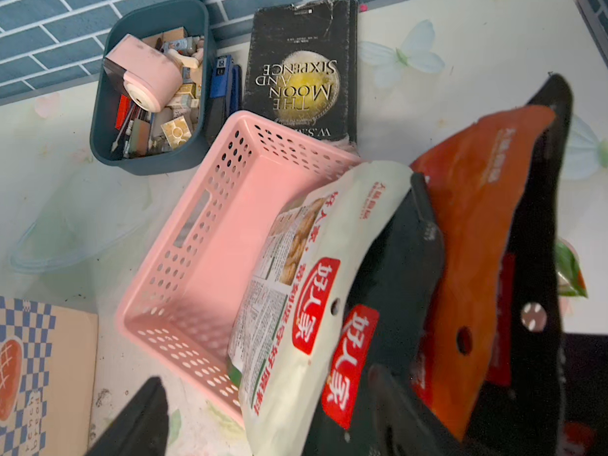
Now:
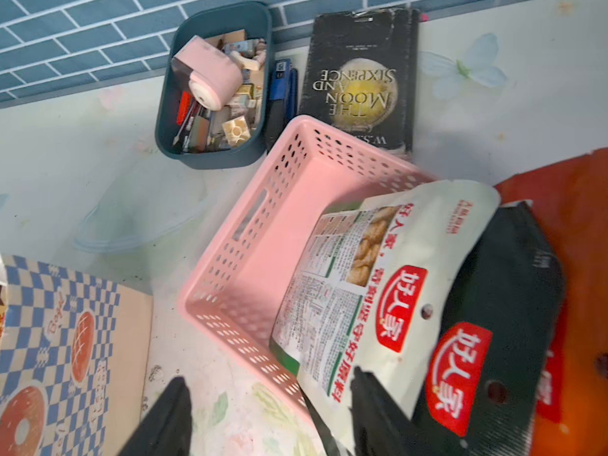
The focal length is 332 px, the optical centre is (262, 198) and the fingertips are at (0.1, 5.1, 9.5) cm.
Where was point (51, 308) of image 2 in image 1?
out of view
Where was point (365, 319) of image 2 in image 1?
[286, 320]
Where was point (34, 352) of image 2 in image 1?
out of view
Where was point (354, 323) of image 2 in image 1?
[278, 326]
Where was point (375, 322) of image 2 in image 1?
[292, 322]
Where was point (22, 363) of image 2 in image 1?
out of view
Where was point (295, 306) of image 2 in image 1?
[242, 313]
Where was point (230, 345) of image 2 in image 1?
[173, 360]
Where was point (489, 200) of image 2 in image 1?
[401, 179]
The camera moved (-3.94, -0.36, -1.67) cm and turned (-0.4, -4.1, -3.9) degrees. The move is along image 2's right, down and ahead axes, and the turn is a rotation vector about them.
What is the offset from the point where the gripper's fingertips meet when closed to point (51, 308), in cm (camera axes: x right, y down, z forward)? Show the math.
Match in image 1: out of view, so can't triangulate
Estimated depth: about 28.0 cm
Right of the camera: about -17.9 cm
Down from the camera: about 8.7 cm
Offset = (right, down, depth) - fingertips = (-17.9, 8.7, 28.0) - (0.1, 5.1, 9.5) = (-18.0, 3.6, 18.5) cm
Is that point where the fingertips would close? no
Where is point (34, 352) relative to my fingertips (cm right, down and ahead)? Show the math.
Match in image 1: out of view, so can't triangulate
Estimated depth: about 26.0 cm
Right of the camera: about -18.0 cm
Down from the camera: about 11.2 cm
Offset = (right, down, depth) - fingertips = (-18.0, 11.2, 26.0) - (0.1, 5.1, 9.5) = (-18.1, 6.1, 16.5) cm
Is that point where the fingertips would close? no
